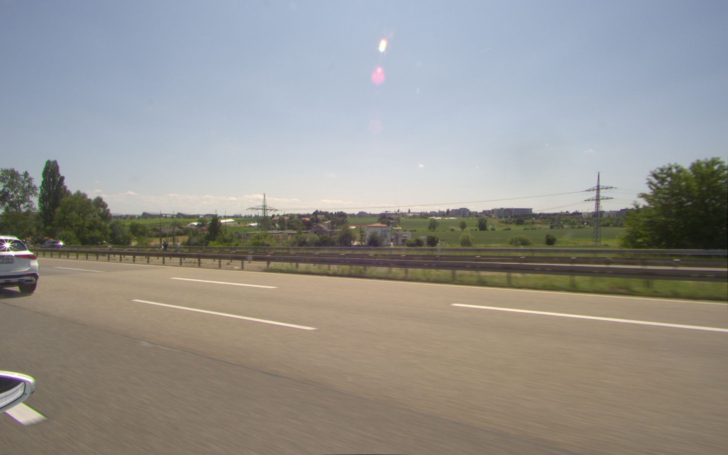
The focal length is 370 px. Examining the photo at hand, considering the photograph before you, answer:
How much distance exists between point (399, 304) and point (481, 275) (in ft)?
22.4

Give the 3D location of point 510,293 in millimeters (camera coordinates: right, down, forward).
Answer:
(4383, 1698, 11143)

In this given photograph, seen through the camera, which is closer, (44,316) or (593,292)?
(44,316)

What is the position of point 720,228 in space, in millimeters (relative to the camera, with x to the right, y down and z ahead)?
(23088, -342, 24134)

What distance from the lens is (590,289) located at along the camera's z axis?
37.4 ft

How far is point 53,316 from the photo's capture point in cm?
733

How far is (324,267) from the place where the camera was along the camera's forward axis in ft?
59.3

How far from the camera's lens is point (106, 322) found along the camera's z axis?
6.73 meters

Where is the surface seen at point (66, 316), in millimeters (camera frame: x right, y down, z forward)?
(-5808, 1541, 7256)

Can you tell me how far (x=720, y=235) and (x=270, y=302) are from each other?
29.8 m

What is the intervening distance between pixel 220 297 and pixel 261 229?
39088 millimetres

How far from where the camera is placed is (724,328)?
6.71 metres

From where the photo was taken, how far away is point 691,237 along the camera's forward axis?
25.5 metres

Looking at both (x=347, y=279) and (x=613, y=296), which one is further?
(x=347, y=279)

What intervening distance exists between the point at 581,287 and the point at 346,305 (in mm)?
7847

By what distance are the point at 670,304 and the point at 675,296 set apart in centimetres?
138

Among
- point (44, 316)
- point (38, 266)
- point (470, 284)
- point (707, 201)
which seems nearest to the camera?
point (44, 316)

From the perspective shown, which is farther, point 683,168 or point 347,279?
point 683,168

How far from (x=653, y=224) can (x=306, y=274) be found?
24627 mm

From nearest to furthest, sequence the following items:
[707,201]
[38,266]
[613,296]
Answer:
[38,266] → [613,296] → [707,201]

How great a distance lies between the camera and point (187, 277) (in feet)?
49.8

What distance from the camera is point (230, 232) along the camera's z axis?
165 feet

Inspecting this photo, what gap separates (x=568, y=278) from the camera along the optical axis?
42.1 ft
